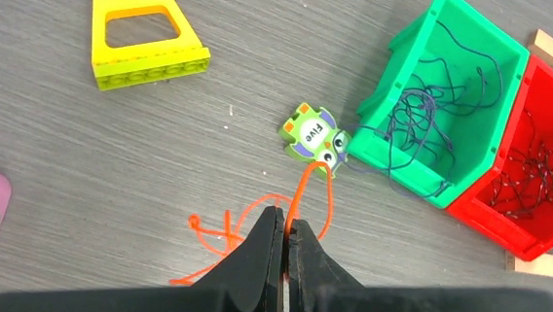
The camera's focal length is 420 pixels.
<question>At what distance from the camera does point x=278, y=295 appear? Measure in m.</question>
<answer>About 0.080m.</answer>
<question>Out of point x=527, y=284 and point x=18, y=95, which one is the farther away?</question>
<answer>Point x=527, y=284.</answer>
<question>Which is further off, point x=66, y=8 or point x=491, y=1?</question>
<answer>Point x=491, y=1.</answer>
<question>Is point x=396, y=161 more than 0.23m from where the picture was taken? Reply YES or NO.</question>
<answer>YES.</answer>
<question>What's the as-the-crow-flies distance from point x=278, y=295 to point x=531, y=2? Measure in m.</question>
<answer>About 0.627m.</answer>
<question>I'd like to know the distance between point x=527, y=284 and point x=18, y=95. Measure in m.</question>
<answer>About 0.545m.</answer>
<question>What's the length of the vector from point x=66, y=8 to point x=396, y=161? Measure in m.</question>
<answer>About 0.327m.</answer>
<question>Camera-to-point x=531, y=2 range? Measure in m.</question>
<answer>About 0.552m.</answer>
